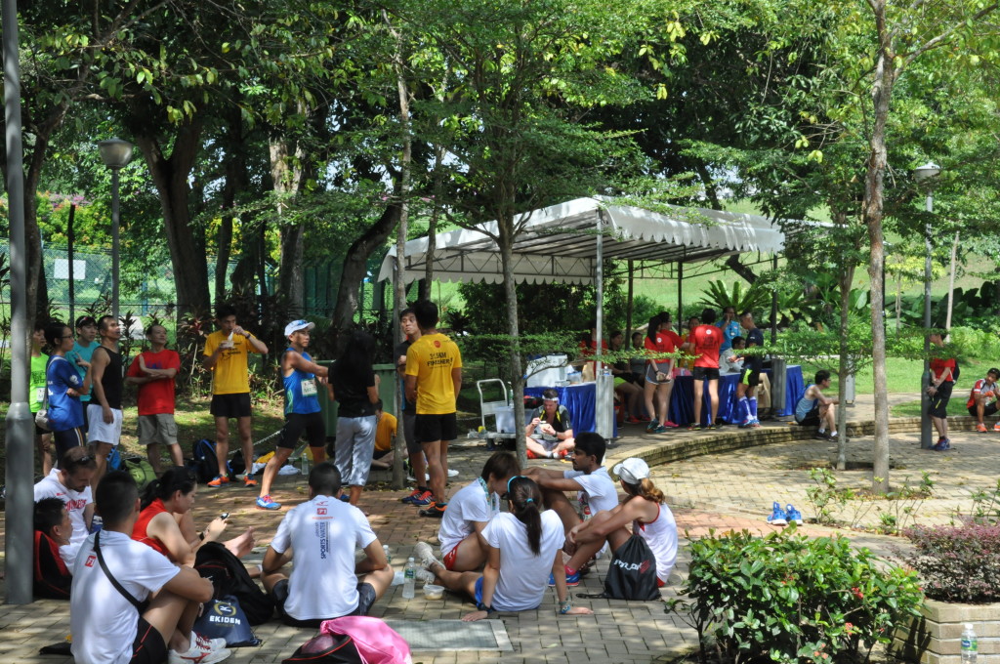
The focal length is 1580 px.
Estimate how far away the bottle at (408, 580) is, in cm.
881.0
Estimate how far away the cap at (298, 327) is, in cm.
1311.5
